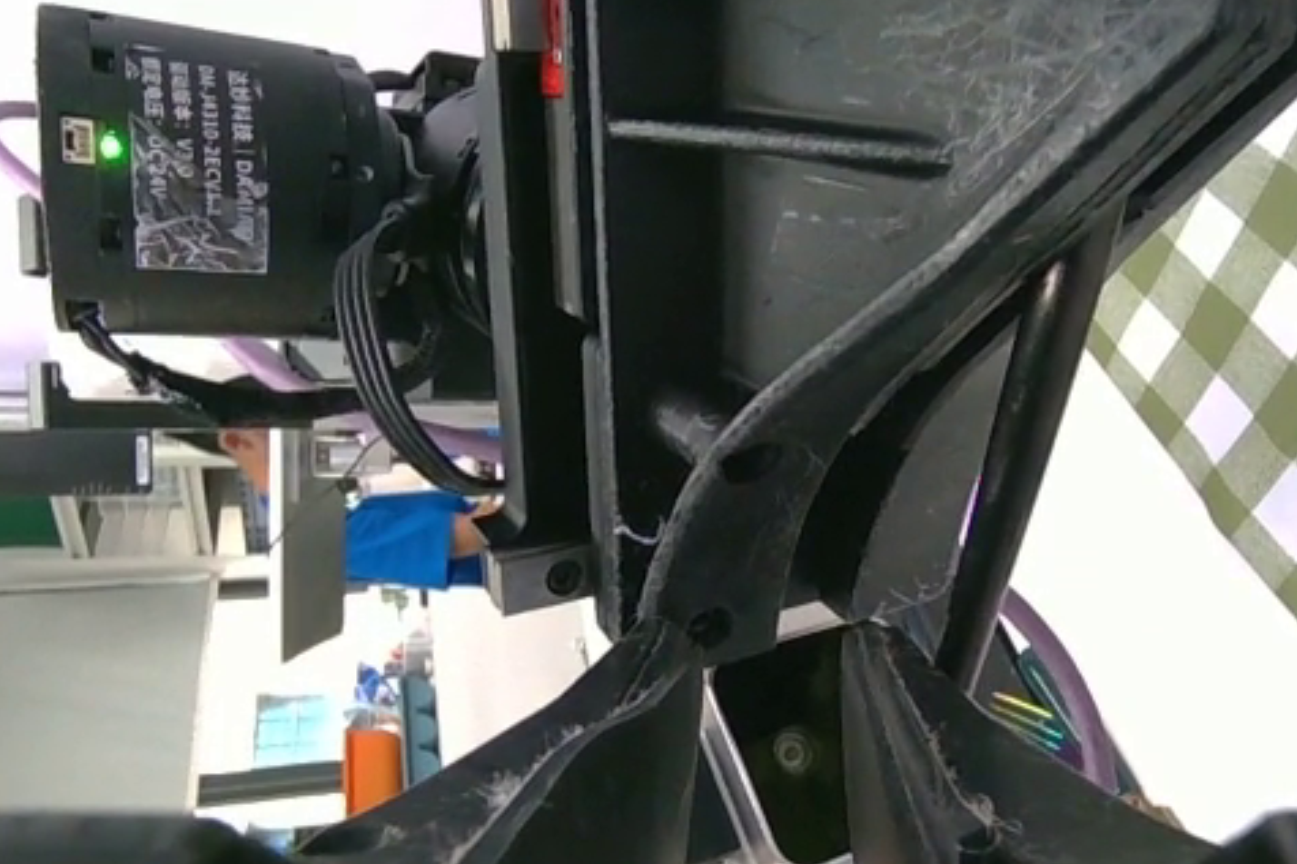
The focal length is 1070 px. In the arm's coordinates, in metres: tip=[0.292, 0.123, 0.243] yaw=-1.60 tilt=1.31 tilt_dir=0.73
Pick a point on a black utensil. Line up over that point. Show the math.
Black utensil: pixel (1012, 442)
Going straight down, the gripper lands: right of the picture
Error right in the picture ≈ 0.037 m, after correcting for the viewing angle (in raw pixels, the point is left of the landing spot)
Error up in the picture ≈ 0.028 m
Picture right, in the arm's axes = (cos(yaw), sin(yaw)) = (cos(-1.60), sin(-1.60)) = (-0.029, -1.000)
Picture up, in the arm's axes = (-sin(yaw), cos(yaw)) = (1.000, -0.029)
Move = error right × picture right + error up × picture up = 0.037 × (-0.029, -1.000) + 0.028 × (1.000, -0.029) = (0.027, -0.038) m
New position = tip + move = (0.292, 0.123) + (0.027, -0.038) = (0.319, 0.085) m
Length of the move = √(0.027² + (-0.038)²) = 0.047 m
Lined up before the move (within 0.02 m)? 0.047 ≥ 0.02, so no
